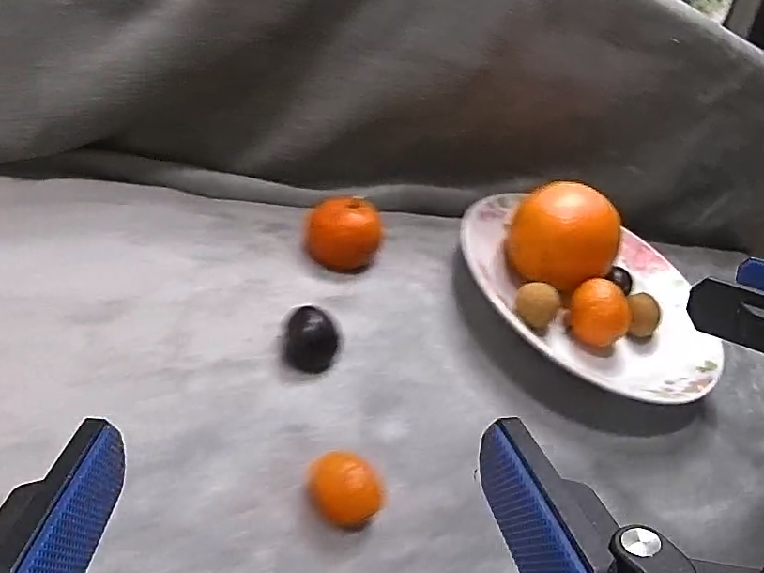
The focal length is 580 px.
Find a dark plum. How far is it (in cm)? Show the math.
Location: (312, 337)
Edge pixels: (302, 373), (320, 308)
Apparent size = sqrt((320 - 302)^2 + (373 - 308)^2) = 67 px
Real size ≈ 2.9 cm
Depth = focal length * real size / apparent size = 580 * 2.9 / 67 = 25.1 cm
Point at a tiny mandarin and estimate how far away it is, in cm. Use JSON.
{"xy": [344, 487], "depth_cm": 18.8}
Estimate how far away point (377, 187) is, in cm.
37.3
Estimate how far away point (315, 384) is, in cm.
24.4
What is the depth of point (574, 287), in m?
0.307
